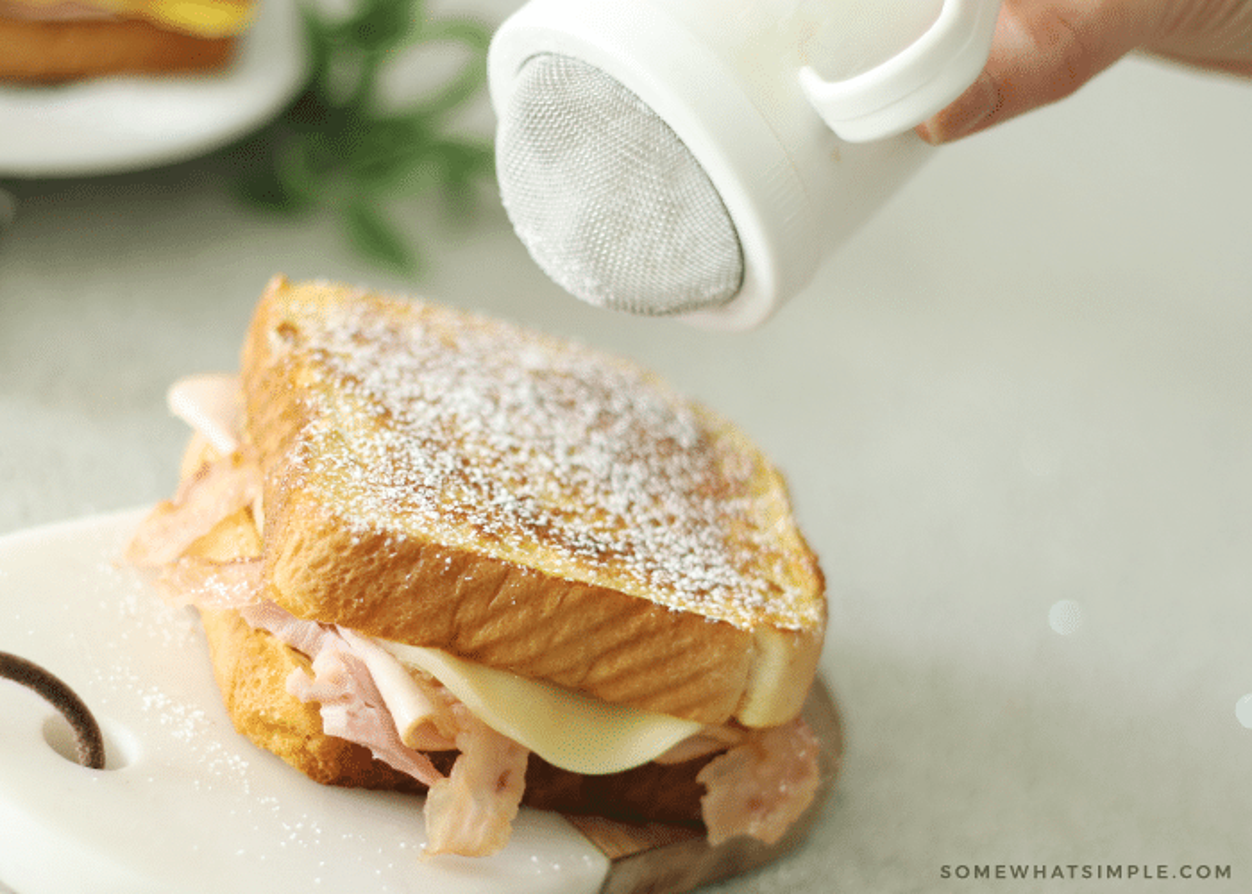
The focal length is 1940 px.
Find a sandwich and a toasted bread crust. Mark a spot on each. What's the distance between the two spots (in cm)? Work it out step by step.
Sandwich: at (494, 573), depth ≈ 36.6 cm
Toasted bread crust: at (532, 573), depth ≈ 36.8 cm
Difference in the image plane ≈ 0.7 cm
Depth difference = 36.8 - 36.6 = 0.2 cm
Total distance = √(difference in the image plane² + depth difference²) = √(0.7² + 0.2²) = 0.7 cm
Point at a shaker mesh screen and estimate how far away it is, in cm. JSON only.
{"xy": [612, 195], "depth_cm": 36.4}
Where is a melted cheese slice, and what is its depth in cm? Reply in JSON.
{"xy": [549, 716], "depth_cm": 37.7}
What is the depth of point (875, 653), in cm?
49.0
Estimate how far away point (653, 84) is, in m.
0.34
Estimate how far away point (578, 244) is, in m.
0.37
